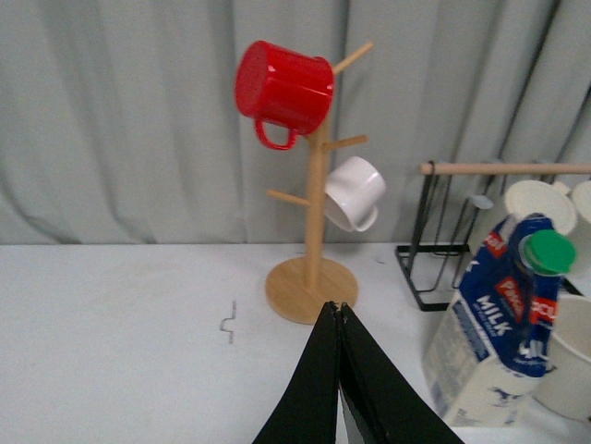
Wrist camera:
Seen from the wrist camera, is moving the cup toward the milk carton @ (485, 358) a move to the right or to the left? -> right
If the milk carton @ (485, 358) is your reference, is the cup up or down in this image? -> up
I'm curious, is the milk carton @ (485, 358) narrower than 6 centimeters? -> No.
